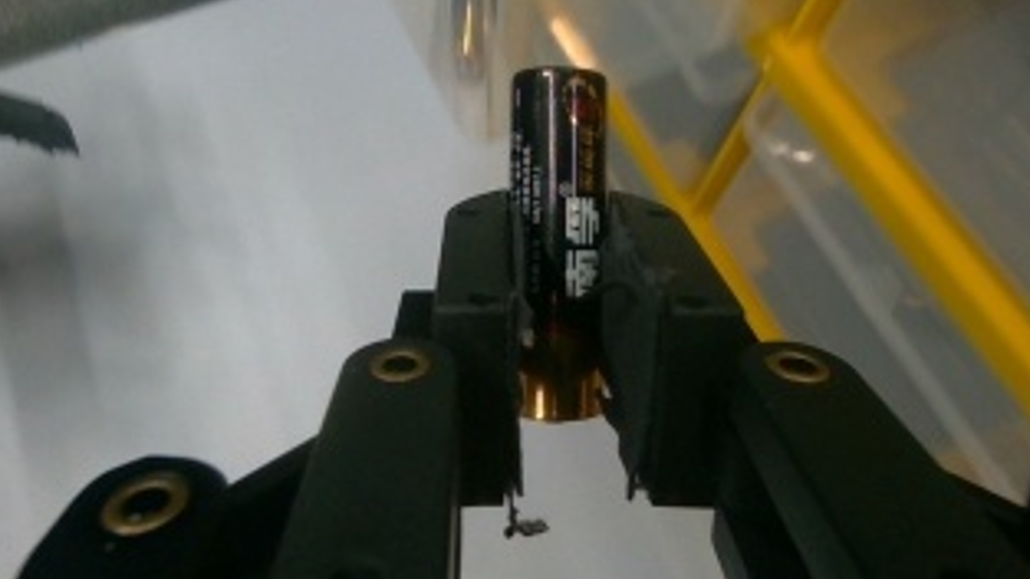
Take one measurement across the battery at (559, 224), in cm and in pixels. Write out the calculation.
Physical size ≈ 4.4 cm
Opposite edges: (559, 67), (559, 419)
Apparent size = 419 - 67 = 352 px
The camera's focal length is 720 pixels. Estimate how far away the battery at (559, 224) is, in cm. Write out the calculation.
Distance from the camera = focal length · physical size / apparent size = 720 · 4.4 / 352 = 9.0 cm
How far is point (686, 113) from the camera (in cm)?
24.3
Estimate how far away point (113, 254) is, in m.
0.39
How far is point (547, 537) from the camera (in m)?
0.33
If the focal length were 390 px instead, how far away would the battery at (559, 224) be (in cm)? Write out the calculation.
Distance from the camera = focal length · physical size / apparent size = 390 · 4.4 / 352 = 4.9 cm
